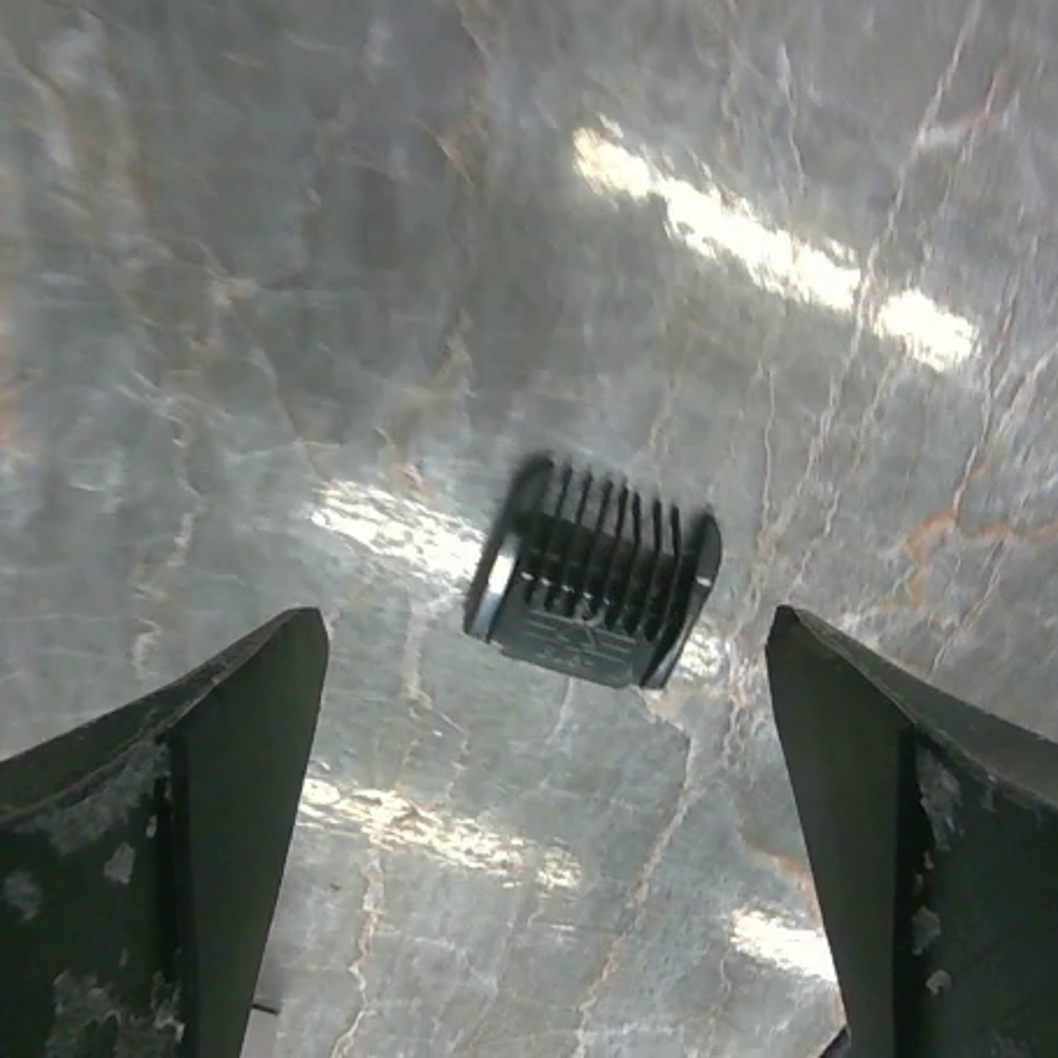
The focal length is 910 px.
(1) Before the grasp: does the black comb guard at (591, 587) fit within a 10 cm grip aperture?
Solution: yes
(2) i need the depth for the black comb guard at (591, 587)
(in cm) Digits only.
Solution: 20
